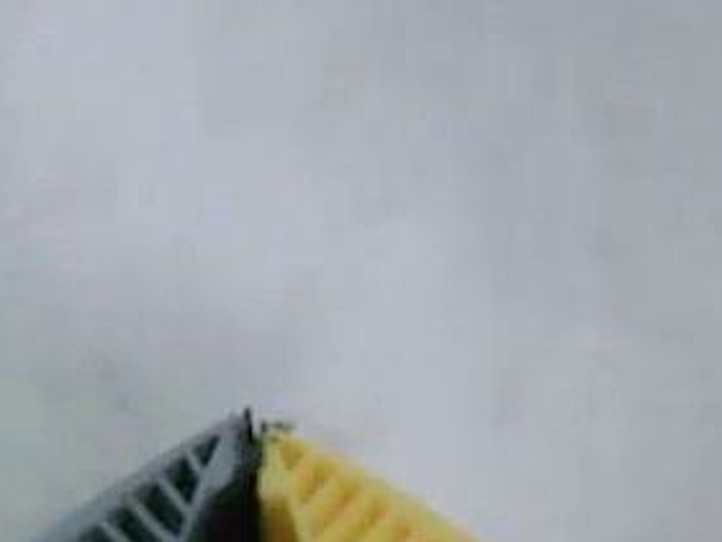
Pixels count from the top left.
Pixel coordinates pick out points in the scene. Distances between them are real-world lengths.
Prompt: Tell me how far it is between the spot at pixel x=129, y=160 and the spot at pixel x=317, y=147. Use a full sentence.
Response: The spot at pixel x=129, y=160 and the spot at pixel x=317, y=147 are 25 millimetres apart.

Prompt: Please tell me the depth of the spot at pixel x=414, y=384 as seen from the camera. Use a full sentence.
Response: Relative to the camera, the spot at pixel x=414, y=384 sits at a depth of 145 millimetres.

Prompt: Next, the distance between the spot at pixel x=466, y=306 and the spot at pixel x=597, y=430. Use a full sentence.
Response: The distance from the spot at pixel x=466, y=306 to the spot at pixel x=597, y=430 is 22 millimetres.

